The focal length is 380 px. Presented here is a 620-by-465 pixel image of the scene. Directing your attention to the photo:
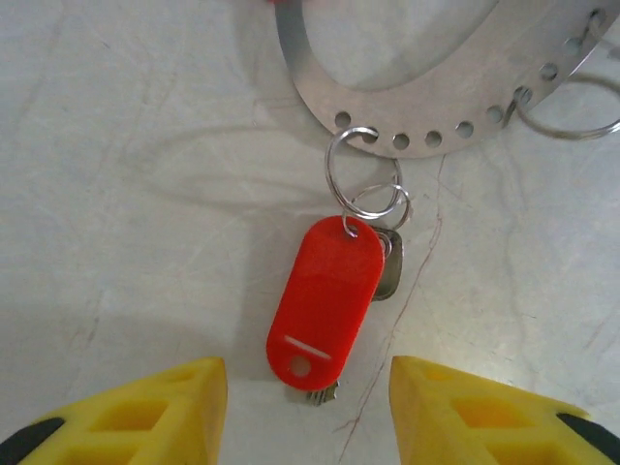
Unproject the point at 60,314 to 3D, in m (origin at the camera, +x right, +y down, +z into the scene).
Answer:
(-0.072, 0.024, 0.112)

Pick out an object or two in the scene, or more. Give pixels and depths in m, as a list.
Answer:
- keys (322, 301): 0.098 m

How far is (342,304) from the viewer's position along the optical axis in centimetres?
9.8

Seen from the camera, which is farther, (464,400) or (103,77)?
(103,77)

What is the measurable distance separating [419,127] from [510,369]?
0.07m

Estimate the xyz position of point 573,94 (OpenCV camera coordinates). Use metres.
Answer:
(0.069, -0.036, 0.096)

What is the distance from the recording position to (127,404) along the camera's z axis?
0.233 feet

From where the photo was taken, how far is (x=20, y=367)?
114 mm

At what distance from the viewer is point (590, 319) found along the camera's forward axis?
0.325 ft

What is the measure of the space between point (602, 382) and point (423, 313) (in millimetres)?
50

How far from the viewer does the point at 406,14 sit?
0.10 m

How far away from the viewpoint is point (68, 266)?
0.362 feet

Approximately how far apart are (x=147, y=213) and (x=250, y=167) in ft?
0.11

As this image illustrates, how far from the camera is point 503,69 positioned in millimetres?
97

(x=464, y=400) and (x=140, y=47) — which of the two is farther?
(x=140, y=47)

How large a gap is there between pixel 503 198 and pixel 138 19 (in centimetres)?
11.0

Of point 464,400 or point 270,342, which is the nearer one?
point 464,400

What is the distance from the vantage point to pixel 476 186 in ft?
0.33
